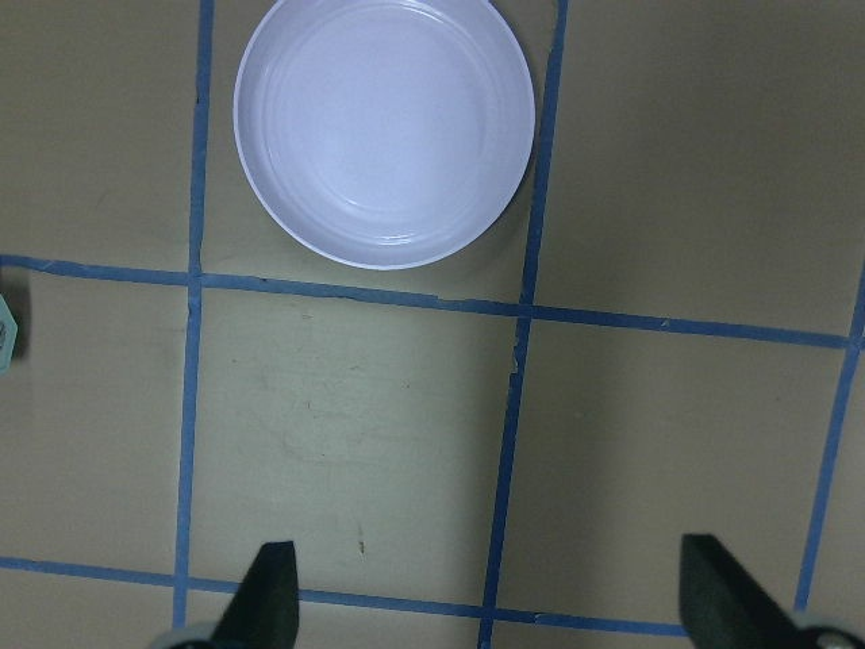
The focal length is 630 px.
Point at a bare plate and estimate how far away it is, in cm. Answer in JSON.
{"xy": [387, 129], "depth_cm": 44.0}
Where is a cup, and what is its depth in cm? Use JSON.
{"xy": [7, 337], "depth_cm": 45.5}
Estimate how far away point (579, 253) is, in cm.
45.4
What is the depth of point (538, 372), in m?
0.466
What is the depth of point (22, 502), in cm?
48.7
